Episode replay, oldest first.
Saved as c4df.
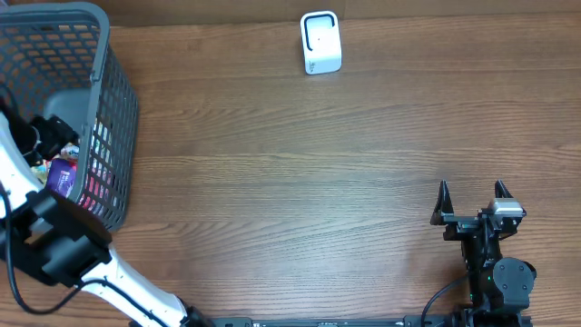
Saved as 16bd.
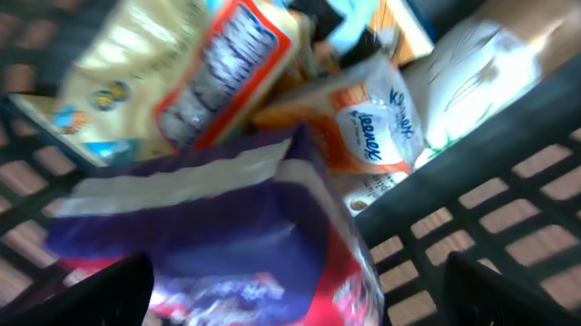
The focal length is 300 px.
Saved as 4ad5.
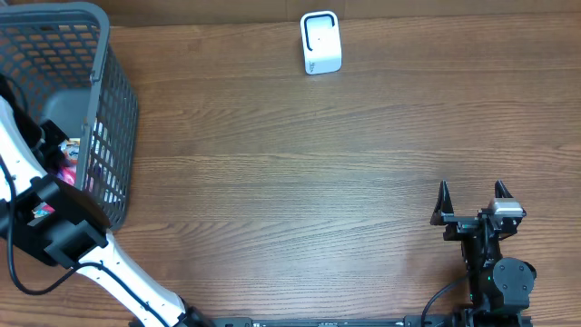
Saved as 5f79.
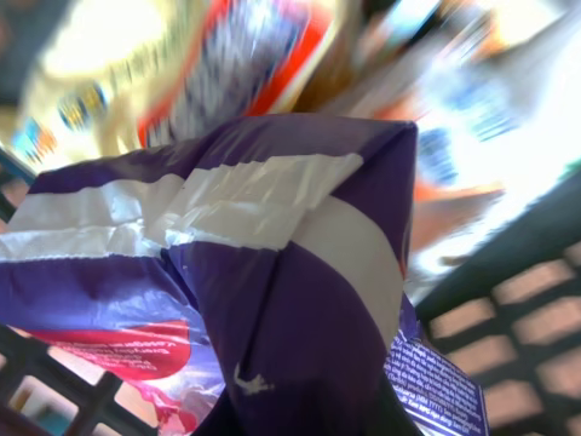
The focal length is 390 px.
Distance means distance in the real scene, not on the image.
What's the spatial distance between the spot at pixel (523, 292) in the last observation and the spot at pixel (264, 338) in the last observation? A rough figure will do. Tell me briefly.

I'd say 156 mm.

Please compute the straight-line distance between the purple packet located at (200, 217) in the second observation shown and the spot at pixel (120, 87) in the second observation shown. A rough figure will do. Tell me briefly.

Roughly 104 mm.

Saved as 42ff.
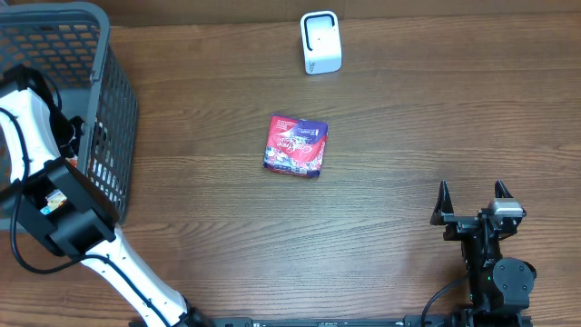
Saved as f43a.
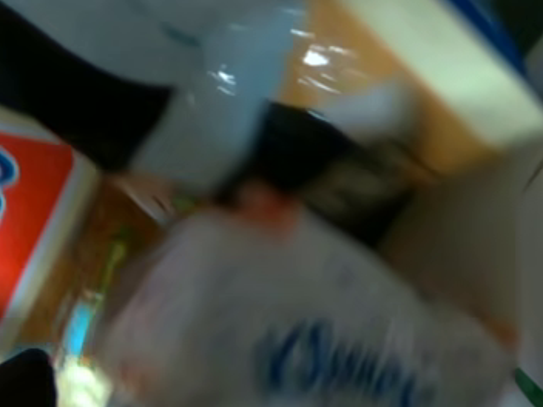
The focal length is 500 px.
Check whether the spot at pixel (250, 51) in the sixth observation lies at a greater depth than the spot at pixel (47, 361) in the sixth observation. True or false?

false

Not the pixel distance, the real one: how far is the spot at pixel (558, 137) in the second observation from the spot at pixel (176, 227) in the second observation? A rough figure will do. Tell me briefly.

I get 222 mm.

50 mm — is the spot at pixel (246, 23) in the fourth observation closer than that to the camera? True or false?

false

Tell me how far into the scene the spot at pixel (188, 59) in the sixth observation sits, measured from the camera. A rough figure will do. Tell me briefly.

The depth is 67 mm.

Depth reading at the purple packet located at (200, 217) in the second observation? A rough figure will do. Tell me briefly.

It's 105 mm away.

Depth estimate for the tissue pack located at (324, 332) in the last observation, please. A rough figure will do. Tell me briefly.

68 mm.

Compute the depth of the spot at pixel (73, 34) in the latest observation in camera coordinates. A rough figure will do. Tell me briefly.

I'd estimate 63 mm.

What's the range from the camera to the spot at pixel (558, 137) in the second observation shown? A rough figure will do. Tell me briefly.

That's 179 mm.

